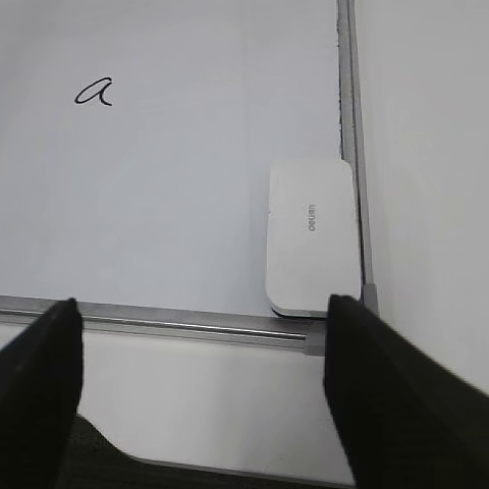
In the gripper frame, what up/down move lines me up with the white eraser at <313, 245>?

81 mm down

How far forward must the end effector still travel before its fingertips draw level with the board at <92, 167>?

339 mm

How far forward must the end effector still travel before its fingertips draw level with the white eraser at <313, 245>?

206 mm

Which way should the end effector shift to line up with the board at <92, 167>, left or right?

Left

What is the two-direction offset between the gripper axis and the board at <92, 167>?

93 mm left / 66 mm down

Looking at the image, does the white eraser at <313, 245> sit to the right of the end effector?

Yep

